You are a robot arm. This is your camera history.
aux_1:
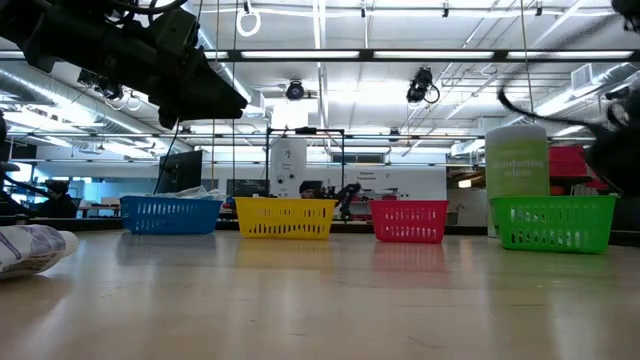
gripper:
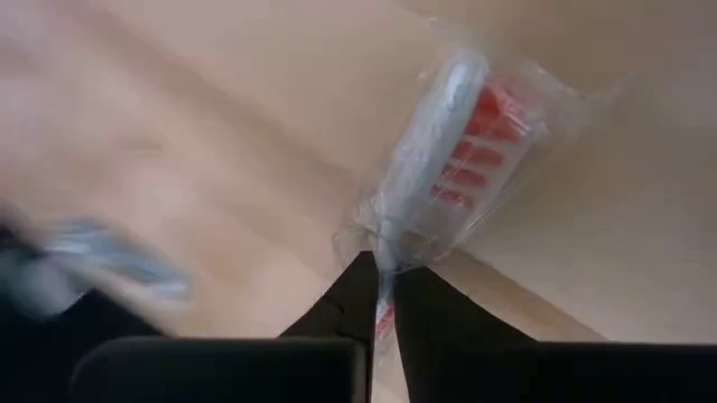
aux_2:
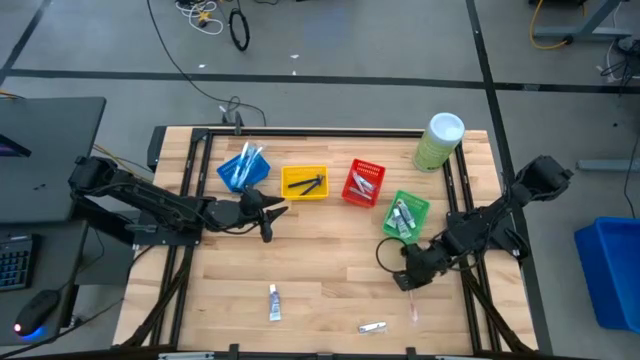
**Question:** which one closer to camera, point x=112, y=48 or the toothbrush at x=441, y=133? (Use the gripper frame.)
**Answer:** the toothbrush at x=441, y=133

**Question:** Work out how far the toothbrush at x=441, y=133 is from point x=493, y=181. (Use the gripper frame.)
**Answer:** 16 millimeters

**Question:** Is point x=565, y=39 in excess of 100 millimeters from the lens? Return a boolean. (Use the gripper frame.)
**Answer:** false

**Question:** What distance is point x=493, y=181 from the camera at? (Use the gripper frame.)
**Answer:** 82 millimeters

